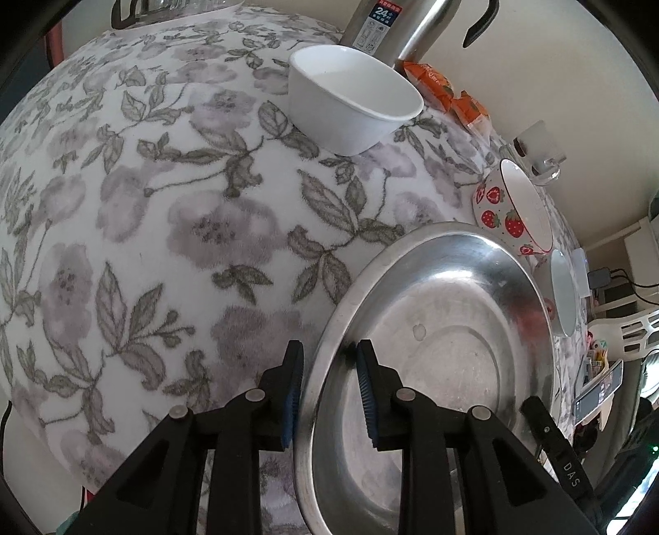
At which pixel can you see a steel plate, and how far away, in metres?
[433,350], 0.145 metres

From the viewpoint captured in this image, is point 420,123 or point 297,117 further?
point 420,123

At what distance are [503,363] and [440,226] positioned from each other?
0.443 feet

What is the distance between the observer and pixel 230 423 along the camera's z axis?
2.41 inches

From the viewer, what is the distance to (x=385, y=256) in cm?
10.9

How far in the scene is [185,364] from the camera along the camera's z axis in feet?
0.40

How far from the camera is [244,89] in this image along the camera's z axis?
7.08 inches

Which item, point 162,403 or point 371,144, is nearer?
point 162,403

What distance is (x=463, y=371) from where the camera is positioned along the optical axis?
0.15 m

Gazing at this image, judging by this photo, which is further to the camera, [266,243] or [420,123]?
[420,123]

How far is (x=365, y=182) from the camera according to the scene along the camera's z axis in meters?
0.20

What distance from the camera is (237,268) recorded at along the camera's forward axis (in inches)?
5.74

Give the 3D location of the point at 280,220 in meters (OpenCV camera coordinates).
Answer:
(-0.032, -0.042, 0.163)

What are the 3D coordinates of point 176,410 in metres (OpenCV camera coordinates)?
(-0.048, 0.040, 0.062)

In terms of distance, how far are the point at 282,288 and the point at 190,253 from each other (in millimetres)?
62

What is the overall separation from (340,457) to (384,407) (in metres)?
0.07

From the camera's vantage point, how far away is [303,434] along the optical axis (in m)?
0.08

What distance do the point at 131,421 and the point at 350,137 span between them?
24.6cm

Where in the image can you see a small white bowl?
(350,98)
